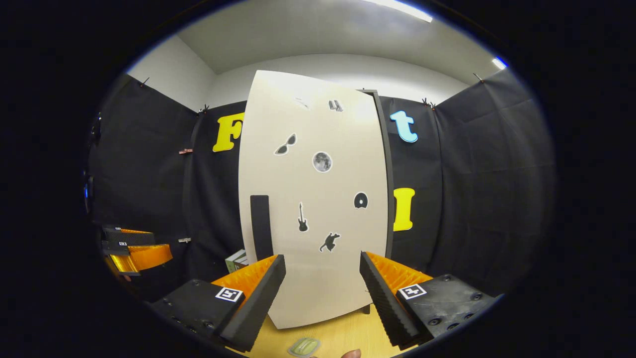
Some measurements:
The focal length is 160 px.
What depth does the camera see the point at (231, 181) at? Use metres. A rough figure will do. 0.77 m
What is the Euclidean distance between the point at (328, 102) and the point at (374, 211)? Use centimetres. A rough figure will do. 33 cm
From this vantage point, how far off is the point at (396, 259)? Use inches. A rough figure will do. 36 in
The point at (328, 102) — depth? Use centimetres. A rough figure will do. 36 cm
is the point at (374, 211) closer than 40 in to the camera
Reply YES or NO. YES
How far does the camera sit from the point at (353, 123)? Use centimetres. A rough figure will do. 38 cm
